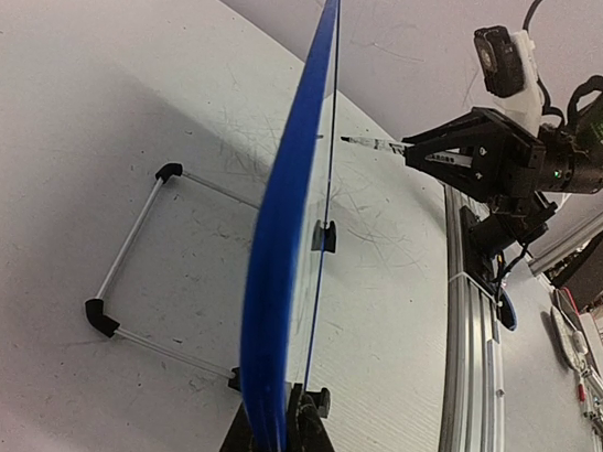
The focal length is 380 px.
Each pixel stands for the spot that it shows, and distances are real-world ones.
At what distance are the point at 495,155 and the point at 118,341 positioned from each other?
30.5 centimetres

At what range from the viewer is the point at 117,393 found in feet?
0.60

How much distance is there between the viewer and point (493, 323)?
47.9 cm

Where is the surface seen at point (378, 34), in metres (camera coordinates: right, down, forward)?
(0.147, -0.353, 0.626)

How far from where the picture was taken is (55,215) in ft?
0.71

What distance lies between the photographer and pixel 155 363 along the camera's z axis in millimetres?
208

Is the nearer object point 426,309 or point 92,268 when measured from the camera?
point 92,268

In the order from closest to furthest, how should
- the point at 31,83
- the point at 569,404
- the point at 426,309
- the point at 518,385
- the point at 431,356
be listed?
the point at 31,83 < the point at 431,356 < the point at 426,309 < the point at 518,385 < the point at 569,404

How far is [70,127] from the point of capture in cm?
26.4

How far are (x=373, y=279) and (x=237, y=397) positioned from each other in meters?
0.21

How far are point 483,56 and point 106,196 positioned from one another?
314mm

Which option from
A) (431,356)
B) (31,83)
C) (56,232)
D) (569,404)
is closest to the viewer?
(56,232)

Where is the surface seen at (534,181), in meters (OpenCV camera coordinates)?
(0.185, -0.034, 0.257)

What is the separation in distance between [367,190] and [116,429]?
0.41 meters

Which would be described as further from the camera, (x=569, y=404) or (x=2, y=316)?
(x=569, y=404)

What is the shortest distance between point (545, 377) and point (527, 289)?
220mm

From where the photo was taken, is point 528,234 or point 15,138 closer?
point 15,138

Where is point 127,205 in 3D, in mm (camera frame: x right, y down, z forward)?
(-131, -15, 261)

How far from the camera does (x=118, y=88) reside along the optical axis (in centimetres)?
32.6

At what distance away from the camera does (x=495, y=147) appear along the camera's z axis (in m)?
0.27

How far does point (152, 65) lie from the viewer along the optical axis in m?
0.38

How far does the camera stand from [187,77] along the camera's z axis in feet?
1.33

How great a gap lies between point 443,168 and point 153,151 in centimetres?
25.0
